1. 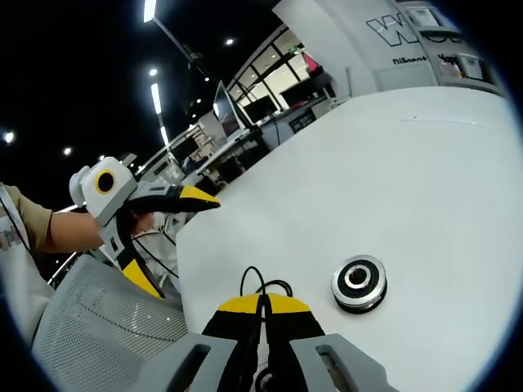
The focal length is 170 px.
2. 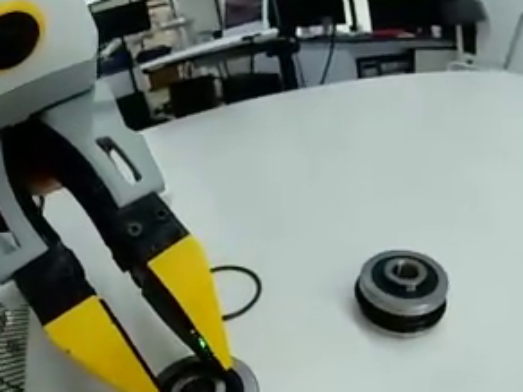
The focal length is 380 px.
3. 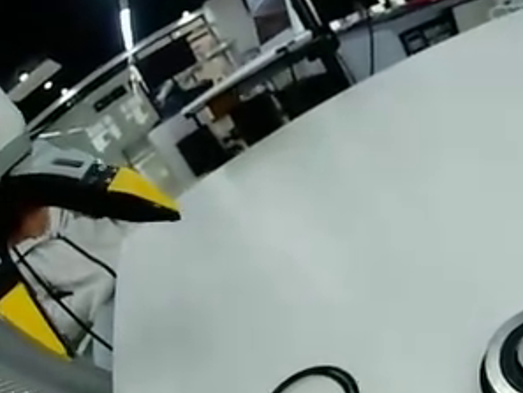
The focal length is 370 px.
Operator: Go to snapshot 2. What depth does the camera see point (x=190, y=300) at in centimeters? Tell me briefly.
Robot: Somewhere near 12.3 cm.
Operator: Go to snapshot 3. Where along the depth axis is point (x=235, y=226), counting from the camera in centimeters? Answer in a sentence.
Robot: I'd estimate 33.5 cm.
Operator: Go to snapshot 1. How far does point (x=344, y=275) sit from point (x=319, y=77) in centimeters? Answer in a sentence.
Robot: They're about 247.8 cm apart.
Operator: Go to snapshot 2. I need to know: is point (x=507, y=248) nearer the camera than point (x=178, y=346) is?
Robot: no
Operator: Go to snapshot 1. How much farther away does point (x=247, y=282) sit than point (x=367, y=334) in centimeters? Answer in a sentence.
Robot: It's 10.5 cm farther away.
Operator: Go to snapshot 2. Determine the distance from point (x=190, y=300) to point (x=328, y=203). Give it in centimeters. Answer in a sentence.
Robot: It's about 16.5 cm.
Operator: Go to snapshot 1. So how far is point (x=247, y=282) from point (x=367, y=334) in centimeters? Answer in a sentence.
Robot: I'd say 13.8 cm.
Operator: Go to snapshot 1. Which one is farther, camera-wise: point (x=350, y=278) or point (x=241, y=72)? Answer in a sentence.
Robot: Point (x=241, y=72) is further away.
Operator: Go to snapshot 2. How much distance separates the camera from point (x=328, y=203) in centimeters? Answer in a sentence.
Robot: The camera is 26.9 cm from point (x=328, y=203).
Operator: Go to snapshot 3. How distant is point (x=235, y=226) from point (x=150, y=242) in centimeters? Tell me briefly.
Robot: 15.1 cm
